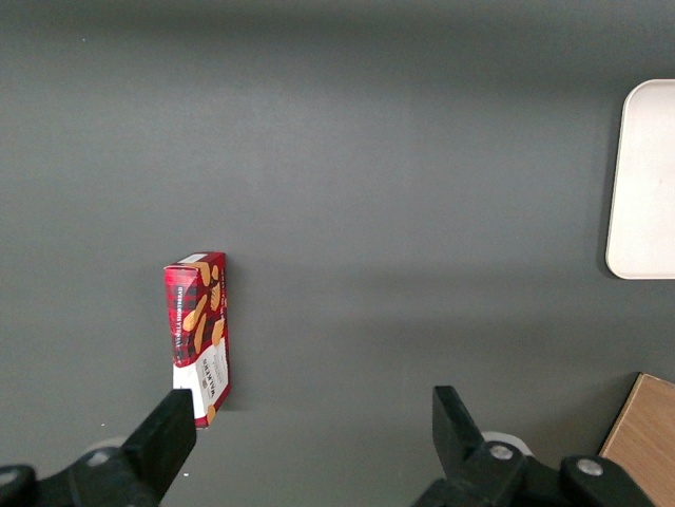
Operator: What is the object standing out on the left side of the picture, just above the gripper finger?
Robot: A red and white snack box
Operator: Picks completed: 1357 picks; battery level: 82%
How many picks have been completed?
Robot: 1357 picks have been completed.
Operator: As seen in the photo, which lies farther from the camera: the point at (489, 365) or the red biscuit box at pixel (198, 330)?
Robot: the point at (489, 365)
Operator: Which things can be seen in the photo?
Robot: A red and white box, a pale rounded tray, a wooden-looking piece and two black gripper fingers are on or above a grey surface.
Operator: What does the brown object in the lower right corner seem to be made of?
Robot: Wood
